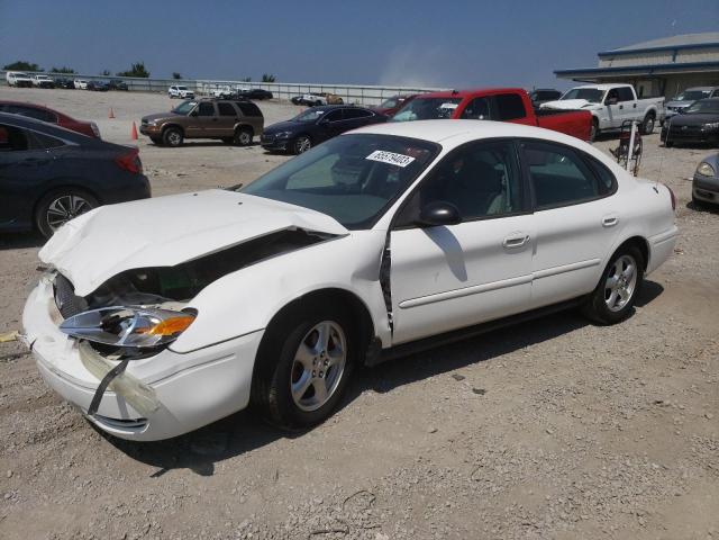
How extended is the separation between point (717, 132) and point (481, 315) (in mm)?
17138

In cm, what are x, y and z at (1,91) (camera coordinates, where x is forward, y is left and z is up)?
(4919, 2872, 1429)

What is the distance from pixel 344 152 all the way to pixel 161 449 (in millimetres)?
2296

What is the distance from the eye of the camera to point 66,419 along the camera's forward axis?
3428 mm

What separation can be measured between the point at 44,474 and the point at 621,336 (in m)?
4.09

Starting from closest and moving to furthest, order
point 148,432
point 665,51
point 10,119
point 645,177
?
point 148,432, point 10,119, point 645,177, point 665,51

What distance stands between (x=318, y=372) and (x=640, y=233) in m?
3.06

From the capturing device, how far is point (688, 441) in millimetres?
3438

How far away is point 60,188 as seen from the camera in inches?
272

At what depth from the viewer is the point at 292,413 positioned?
322 centimetres

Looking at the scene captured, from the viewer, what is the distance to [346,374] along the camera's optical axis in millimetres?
3514

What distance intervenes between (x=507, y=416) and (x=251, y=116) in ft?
64.3

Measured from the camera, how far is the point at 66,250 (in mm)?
3445

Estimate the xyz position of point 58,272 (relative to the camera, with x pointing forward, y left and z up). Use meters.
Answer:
(3.45, 1.69, -0.02)

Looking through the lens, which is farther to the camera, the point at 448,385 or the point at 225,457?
the point at 448,385

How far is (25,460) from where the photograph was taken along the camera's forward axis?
3076 mm

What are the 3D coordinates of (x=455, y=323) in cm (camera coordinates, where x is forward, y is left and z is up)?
(390, -61, -34)

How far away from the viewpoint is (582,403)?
380cm

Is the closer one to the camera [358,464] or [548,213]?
[358,464]

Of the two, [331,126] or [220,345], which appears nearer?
[220,345]

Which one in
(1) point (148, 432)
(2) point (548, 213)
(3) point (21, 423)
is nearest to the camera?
(1) point (148, 432)

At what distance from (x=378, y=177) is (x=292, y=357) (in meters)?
1.38

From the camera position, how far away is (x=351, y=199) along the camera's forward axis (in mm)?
3844
